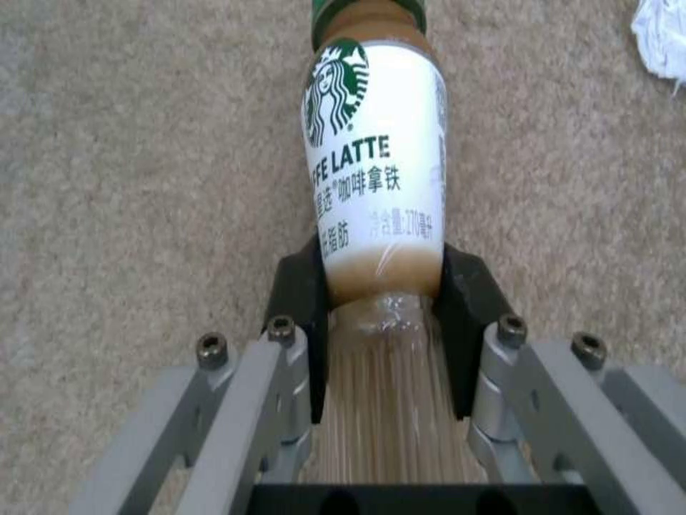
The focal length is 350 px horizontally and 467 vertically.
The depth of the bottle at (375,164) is 0.10 meters.
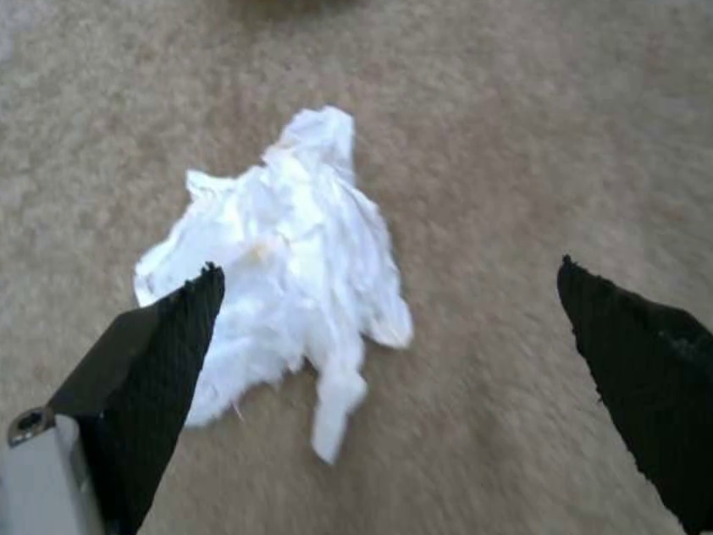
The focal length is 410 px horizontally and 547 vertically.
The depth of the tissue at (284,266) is 0.17 meters.
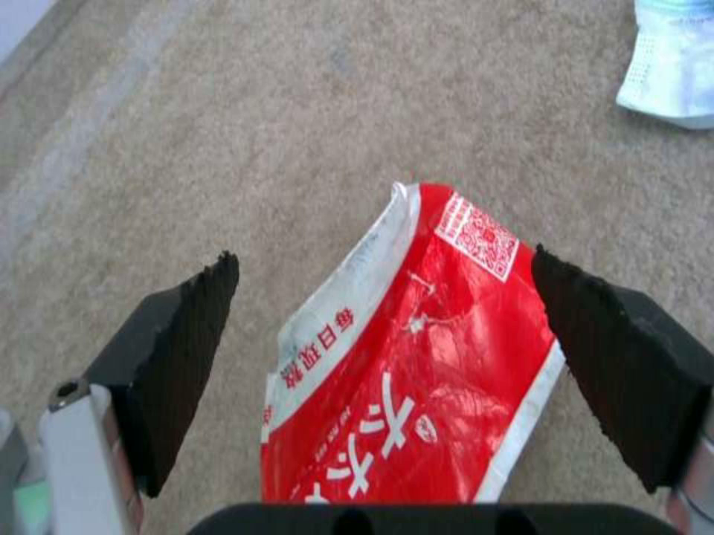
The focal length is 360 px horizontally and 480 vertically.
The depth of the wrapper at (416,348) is 0.15 meters.
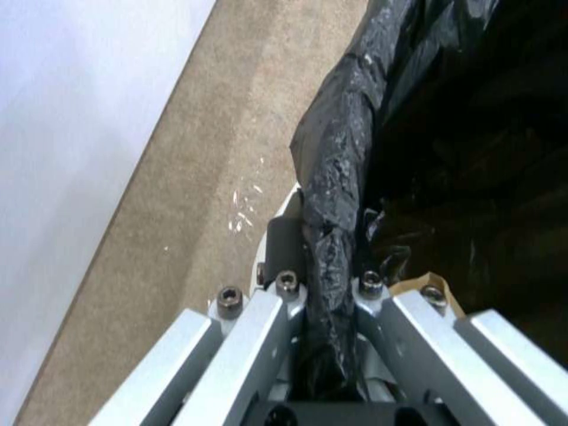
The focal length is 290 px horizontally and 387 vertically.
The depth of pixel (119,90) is 0.40 meters.
